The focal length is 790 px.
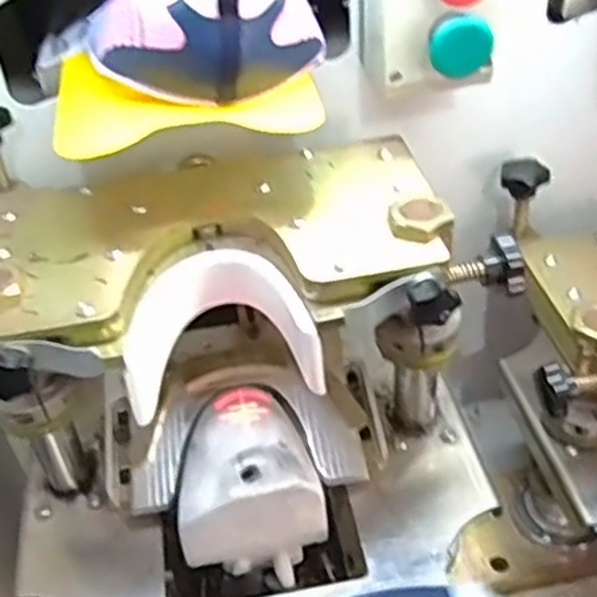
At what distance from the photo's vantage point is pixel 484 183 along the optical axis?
65.0 cm

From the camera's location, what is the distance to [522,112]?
616 millimetres

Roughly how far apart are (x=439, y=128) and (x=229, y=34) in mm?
232

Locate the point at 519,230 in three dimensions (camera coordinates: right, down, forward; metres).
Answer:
(0.177, -0.055, 0.643)

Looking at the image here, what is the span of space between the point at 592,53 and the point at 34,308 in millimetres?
442

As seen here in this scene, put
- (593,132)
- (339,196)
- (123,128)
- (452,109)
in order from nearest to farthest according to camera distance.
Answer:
(123,128) → (339,196) → (452,109) → (593,132)

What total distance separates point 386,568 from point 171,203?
0.261m

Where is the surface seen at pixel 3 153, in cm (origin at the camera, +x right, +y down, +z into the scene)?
(-20.6, -10.1, 54.3)

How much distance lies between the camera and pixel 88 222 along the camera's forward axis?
0.492m

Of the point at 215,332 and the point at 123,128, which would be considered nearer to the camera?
the point at 123,128

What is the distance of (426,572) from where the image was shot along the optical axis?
488 mm

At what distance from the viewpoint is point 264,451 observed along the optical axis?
51.0cm

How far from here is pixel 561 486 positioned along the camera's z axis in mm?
595

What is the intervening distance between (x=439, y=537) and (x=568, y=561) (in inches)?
9.44

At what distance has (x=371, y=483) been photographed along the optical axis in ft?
1.766

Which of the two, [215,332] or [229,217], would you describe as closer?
[229,217]

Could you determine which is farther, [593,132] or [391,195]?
[593,132]

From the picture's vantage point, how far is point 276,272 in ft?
1.560

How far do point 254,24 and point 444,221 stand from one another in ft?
0.499

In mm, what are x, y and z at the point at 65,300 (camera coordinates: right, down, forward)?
(-131, 1, 440)

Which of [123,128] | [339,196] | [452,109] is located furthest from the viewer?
[452,109]

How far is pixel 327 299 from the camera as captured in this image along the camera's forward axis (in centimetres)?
44.5

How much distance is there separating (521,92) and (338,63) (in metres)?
0.146
